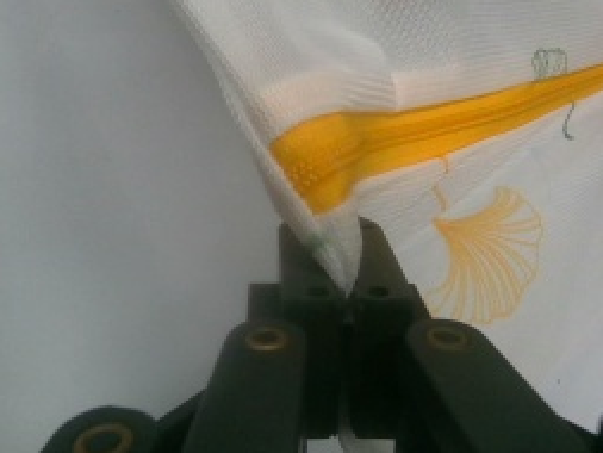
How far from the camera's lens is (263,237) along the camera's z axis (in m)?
0.172

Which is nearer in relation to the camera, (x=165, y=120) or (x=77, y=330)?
(x=77, y=330)

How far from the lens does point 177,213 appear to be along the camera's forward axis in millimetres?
161

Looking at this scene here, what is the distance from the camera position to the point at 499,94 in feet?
0.696

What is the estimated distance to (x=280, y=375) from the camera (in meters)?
0.065

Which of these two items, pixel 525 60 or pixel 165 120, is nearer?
pixel 165 120

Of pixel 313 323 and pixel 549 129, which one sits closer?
pixel 313 323

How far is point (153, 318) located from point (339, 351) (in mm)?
87

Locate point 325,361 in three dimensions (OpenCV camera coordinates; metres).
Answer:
(0.004, 0.021, 0.080)

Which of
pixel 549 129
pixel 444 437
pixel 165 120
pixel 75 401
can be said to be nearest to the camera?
pixel 444 437

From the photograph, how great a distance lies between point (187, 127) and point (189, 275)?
4.8 centimetres

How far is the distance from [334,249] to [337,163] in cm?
2.2

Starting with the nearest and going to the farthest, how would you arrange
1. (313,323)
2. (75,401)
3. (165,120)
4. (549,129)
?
(313,323) → (75,401) → (165,120) → (549,129)

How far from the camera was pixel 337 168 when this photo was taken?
0.356 ft

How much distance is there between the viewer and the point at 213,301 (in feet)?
0.527

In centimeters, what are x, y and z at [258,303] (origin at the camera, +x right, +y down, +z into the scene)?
(-0.7, 1.3, 8.8)

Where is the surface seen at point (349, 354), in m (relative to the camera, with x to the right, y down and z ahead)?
(0.007, 0.020, 0.082)

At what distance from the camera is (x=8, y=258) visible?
138mm

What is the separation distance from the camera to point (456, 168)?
0.656 feet

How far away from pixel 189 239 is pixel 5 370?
62 millimetres

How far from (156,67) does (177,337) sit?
0.087 meters

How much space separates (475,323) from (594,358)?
72 millimetres

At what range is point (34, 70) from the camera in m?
0.150
